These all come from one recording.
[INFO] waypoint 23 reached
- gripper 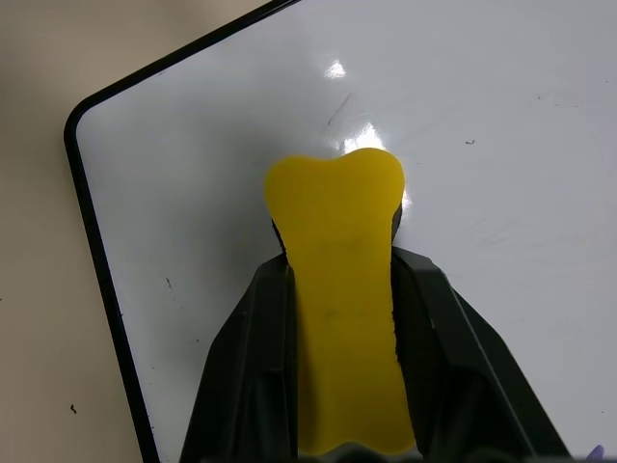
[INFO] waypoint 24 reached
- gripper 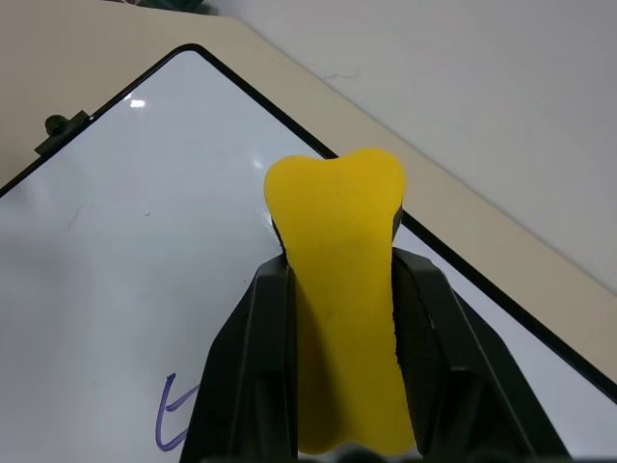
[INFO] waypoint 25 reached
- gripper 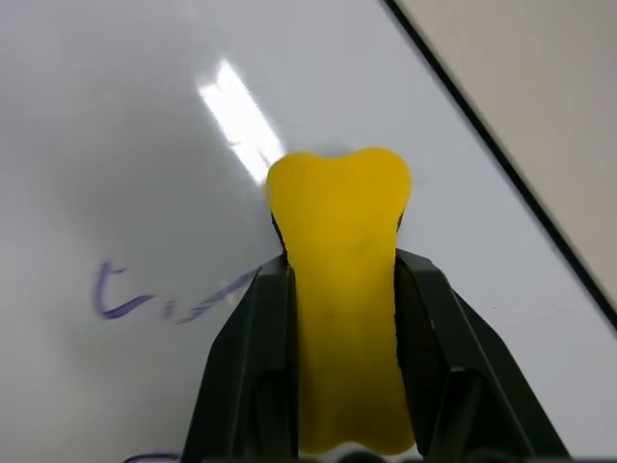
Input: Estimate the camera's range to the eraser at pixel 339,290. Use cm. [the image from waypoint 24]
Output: It's roughly 8.3 centimeters from the lens.
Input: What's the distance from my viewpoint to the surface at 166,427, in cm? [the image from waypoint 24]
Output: The surface at 166,427 sits about 13.6 centimeters away.
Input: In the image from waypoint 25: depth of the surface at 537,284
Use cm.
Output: About 11.2 centimeters.
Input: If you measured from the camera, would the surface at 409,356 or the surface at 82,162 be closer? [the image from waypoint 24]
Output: Going with the surface at 409,356.
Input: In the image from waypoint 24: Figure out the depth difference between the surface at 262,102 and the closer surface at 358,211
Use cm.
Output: 8.5 centimeters, approximately.
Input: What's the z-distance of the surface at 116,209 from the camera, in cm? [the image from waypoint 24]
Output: 17.0 centimeters.
